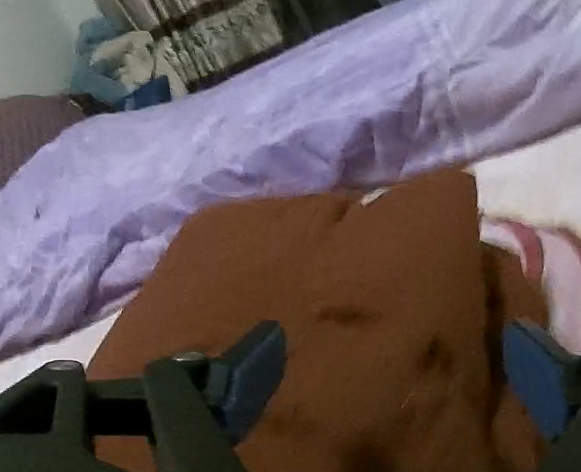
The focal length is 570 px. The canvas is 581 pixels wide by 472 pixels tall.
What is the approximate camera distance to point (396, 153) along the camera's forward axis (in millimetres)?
554

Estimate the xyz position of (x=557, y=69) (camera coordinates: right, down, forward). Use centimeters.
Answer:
(23.9, -15.1, 46.3)

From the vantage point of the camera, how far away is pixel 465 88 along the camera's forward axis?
514 millimetres

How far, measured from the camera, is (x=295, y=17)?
3217 mm

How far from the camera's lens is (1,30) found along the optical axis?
242.5cm

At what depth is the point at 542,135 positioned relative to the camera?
0.471m

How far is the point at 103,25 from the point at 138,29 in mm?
244

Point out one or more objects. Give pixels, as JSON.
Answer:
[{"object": "crumpled purple quilt", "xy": [391, 81]}]

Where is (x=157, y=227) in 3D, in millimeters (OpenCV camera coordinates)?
(-171, -9, 719)

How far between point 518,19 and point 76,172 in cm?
137.4

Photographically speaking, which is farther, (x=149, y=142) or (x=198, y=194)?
(x=149, y=142)

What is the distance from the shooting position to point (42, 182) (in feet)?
5.241

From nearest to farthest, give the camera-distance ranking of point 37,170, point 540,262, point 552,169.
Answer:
point 540,262 → point 552,169 → point 37,170

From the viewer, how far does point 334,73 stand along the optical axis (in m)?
0.754

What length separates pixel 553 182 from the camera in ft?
1.311

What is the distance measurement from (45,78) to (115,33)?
42.9 cm

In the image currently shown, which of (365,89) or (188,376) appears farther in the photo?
(365,89)

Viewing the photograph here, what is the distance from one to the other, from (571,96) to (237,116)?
539 mm
